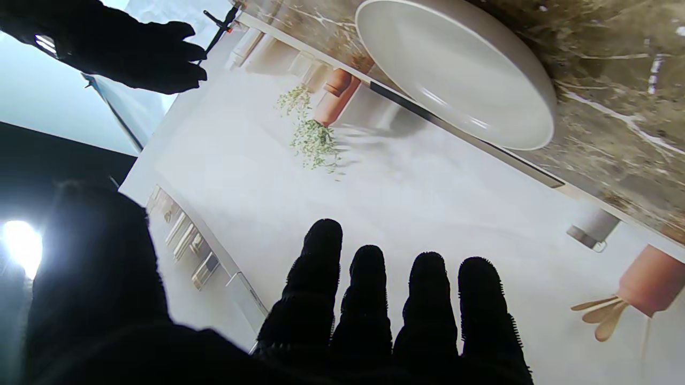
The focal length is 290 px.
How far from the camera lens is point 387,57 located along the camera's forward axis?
0.39 meters

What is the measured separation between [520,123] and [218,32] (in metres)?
1.16

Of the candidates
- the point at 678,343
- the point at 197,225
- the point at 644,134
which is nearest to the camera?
the point at 644,134

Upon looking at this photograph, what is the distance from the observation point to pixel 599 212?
0.52m

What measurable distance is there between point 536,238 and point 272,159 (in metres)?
0.68

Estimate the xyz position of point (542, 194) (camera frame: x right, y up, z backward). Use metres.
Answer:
(0.383, 0.005, -0.569)

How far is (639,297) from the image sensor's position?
0.47 meters

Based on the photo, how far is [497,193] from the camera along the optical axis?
60.3cm

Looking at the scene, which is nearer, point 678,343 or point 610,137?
point 610,137

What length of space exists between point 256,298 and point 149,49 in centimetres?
62.6

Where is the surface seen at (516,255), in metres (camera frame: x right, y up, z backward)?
(0.327, -0.112, -0.562)

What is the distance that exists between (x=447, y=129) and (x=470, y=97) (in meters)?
0.33

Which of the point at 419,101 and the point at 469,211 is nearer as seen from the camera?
the point at 419,101

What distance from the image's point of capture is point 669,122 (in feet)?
0.71

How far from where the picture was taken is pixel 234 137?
0.94 m

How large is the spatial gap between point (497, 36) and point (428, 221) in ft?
1.54

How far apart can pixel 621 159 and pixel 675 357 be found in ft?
1.26

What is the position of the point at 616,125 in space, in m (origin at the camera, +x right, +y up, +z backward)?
(0.245, 0.065, -0.261)

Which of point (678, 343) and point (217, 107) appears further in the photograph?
point (217, 107)

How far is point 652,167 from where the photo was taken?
0.28 meters

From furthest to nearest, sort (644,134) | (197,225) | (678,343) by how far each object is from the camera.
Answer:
(197,225) → (678,343) → (644,134)

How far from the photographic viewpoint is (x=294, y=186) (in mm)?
808

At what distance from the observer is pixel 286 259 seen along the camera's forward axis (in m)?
0.75
